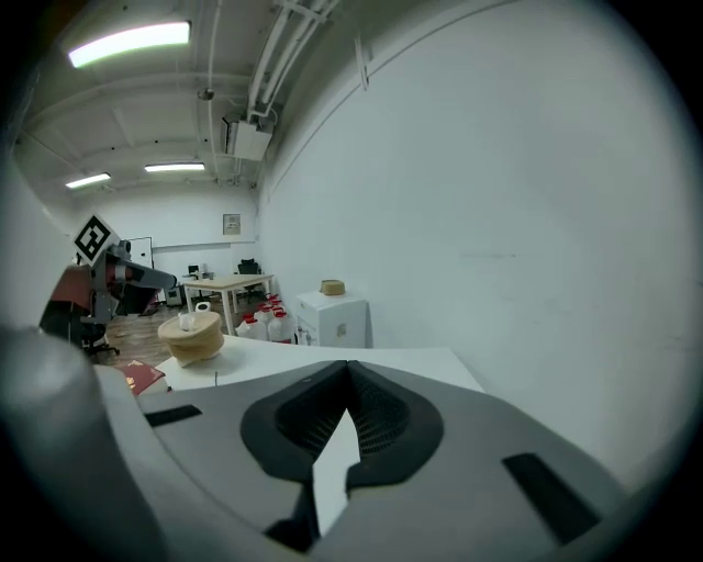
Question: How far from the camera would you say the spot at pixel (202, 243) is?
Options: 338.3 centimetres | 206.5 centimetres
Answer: 338.3 centimetres

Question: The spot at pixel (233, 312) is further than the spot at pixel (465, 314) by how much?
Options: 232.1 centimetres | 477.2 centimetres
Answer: 232.1 centimetres

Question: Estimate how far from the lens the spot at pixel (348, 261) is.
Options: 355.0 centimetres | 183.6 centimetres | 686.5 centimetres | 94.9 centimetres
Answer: 94.9 centimetres

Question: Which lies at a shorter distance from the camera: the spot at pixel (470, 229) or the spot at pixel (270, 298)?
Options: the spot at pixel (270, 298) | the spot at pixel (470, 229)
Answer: the spot at pixel (470, 229)

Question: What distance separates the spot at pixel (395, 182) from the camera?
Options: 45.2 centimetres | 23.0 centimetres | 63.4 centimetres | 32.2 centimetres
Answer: 63.4 centimetres

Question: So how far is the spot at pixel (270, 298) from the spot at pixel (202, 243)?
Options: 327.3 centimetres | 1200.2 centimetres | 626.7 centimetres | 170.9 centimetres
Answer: 327.3 centimetres

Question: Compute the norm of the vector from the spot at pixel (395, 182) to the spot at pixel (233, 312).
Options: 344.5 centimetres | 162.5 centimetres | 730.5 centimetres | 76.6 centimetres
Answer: 344.5 centimetres

